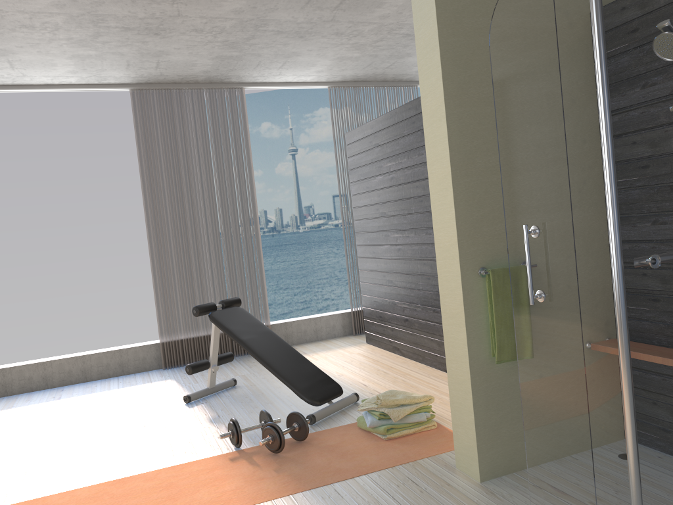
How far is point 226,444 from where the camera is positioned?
349 cm

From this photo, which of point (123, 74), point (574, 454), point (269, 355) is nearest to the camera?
point (574, 454)

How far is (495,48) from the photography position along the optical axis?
88.8 inches

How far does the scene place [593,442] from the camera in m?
2.01

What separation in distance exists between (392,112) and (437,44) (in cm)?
232

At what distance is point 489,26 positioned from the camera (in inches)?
105

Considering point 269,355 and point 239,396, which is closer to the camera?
point 269,355

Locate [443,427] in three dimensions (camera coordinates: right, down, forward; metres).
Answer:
(0.63, 1.02, 3.39)

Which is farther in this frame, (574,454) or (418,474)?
(418,474)

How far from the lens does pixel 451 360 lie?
2762 millimetres

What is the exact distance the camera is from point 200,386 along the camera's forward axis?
4.93 metres

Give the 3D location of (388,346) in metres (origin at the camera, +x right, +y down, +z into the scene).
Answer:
(0.49, 0.88, 5.49)

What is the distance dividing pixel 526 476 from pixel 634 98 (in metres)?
1.73

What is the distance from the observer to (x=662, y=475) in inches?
74.9

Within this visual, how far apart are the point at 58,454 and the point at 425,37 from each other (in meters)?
3.23

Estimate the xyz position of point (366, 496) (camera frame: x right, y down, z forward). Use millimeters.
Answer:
(136, 1104, 2642)

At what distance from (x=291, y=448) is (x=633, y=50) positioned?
2.58m

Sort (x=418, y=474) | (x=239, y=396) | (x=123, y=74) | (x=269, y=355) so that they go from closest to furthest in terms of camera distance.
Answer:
(x=418, y=474), (x=269, y=355), (x=239, y=396), (x=123, y=74)

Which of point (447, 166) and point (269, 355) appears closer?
point (447, 166)

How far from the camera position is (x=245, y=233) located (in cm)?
600

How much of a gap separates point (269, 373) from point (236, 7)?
9.74 feet

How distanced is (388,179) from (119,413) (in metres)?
2.87

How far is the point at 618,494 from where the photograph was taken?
6.33ft
